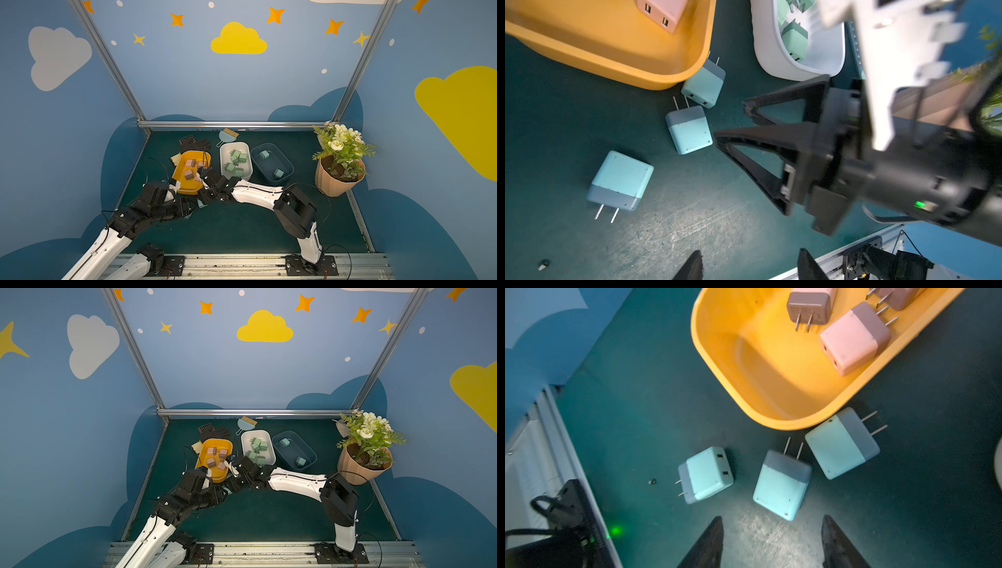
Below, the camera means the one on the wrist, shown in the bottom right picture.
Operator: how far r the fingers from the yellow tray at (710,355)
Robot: approx. 13.8 cm
